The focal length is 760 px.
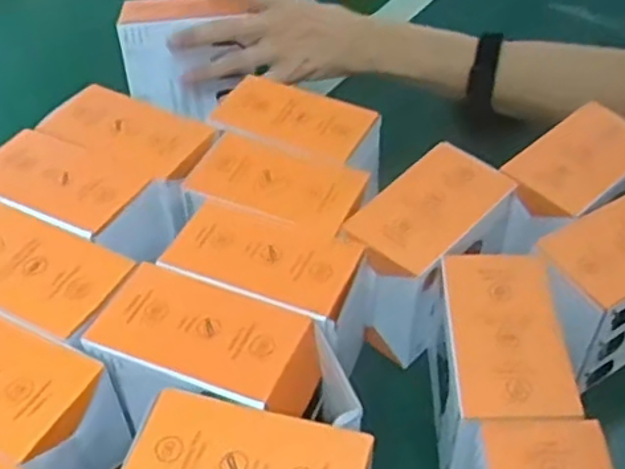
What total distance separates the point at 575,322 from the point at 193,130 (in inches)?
11.50

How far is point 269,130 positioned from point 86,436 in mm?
239

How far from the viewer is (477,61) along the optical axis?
65.2 centimetres

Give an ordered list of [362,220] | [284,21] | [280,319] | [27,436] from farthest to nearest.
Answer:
[284,21] > [362,220] > [280,319] > [27,436]

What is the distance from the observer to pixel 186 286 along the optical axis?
43.8 centimetres

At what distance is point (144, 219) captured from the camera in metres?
0.49

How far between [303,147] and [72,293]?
0.606 feet

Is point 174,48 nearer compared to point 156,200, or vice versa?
point 156,200

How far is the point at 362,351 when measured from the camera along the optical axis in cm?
52.5

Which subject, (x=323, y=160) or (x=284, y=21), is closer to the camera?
(x=323, y=160)

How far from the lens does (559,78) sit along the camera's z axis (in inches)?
22.94

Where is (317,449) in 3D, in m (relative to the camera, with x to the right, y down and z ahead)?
(0.002, 0.104, 0.369)

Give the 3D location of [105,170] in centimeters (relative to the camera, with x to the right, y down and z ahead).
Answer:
(-13.6, -4.3, 50.8)

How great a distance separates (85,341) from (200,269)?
0.247 feet

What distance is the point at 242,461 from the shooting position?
1.200 ft

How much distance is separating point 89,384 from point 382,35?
0.38 m

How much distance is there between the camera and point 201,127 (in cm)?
54.8

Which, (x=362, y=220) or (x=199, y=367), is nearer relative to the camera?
(x=199, y=367)

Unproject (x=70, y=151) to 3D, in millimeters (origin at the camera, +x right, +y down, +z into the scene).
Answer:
(-162, -56, 521)

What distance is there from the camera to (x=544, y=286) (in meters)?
0.45

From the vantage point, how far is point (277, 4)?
640 millimetres

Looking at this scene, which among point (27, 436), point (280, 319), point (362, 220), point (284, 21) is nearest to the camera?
point (27, 436)

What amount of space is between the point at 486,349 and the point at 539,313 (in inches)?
2.00
